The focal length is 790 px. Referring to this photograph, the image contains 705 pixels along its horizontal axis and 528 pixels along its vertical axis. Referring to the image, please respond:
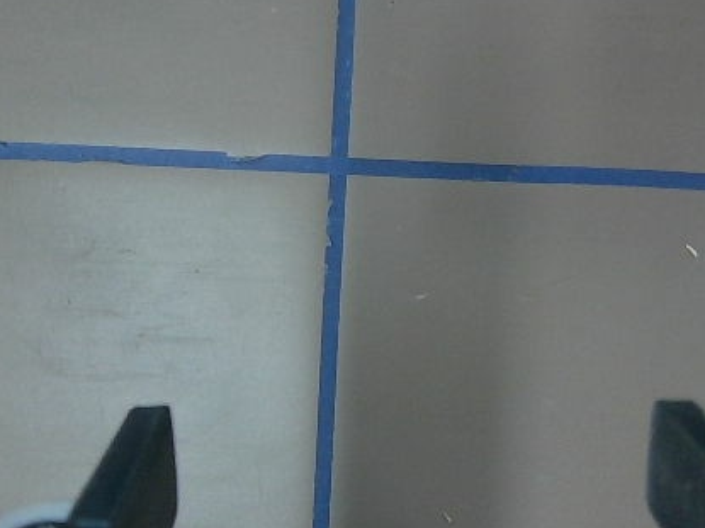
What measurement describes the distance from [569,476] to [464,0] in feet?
0.931

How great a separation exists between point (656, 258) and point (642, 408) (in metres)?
0.088

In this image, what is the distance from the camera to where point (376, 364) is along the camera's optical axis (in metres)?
0.462

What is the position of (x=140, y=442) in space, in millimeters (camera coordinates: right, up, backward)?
(-33, -27, -122)

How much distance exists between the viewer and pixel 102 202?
1.486ft

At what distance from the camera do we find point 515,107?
0.452 metres

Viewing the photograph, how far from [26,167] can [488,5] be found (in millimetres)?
282

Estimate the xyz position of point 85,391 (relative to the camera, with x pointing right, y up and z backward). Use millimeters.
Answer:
(-156, -74, -462)

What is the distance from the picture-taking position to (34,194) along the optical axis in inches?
17.79

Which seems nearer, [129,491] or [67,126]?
[129,491]

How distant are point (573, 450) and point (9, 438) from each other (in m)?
0.331

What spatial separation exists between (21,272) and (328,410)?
0.643 feet

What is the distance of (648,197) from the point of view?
0.457 m

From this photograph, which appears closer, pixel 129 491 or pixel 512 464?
pixel 129 491

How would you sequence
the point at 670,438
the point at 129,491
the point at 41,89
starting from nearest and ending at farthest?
the point at 129,491, the point at 670,438, the point at 41,89

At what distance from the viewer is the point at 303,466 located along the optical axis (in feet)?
1.530

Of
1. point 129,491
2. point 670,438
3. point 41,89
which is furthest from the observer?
point 41,89

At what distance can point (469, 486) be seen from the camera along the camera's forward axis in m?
0.468

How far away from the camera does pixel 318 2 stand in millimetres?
445

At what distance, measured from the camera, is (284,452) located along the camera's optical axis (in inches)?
18.33

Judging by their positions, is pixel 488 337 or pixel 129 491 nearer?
pixel 129 491

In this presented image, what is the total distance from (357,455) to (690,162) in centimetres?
25.9

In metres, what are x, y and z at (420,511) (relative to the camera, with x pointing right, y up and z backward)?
(0.040, -0.146, -0.468)
